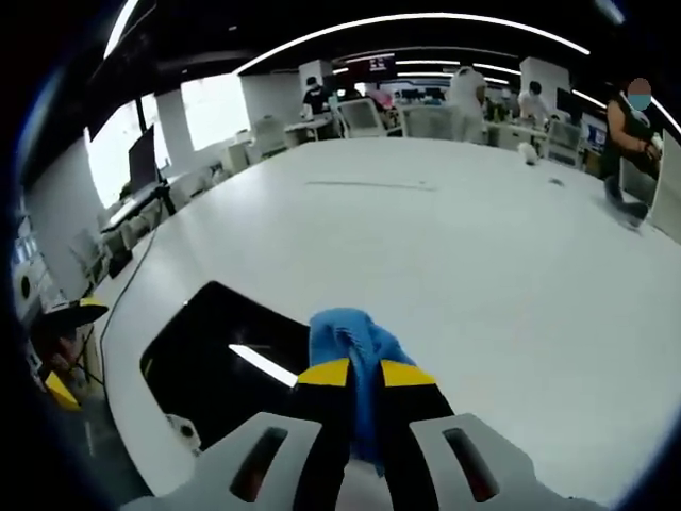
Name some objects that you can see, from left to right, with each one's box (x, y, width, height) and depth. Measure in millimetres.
1. office chair: [253, 116, 34, 43]; 2983 mm
2. office chair: [336, 98, 51, 40]; 1761 mm
3. office chair: [398, 105, 60, 36]; 1456 mm
4. white computer mouse: [517, 142, 21, 23]; 562 mm

